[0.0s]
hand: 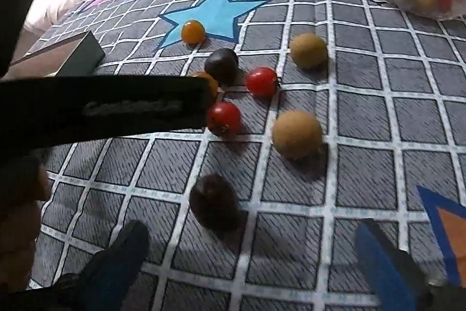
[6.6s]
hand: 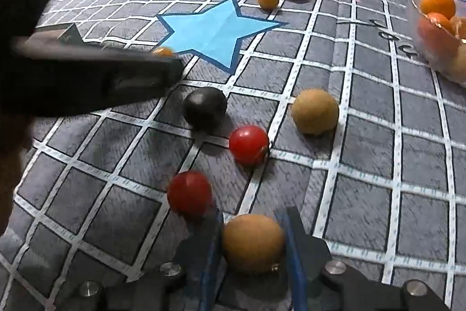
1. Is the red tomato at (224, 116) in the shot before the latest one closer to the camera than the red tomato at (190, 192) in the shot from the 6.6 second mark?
no
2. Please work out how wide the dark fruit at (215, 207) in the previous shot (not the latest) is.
0.024 m
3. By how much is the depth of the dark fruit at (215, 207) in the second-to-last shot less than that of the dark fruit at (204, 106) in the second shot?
0.025 m
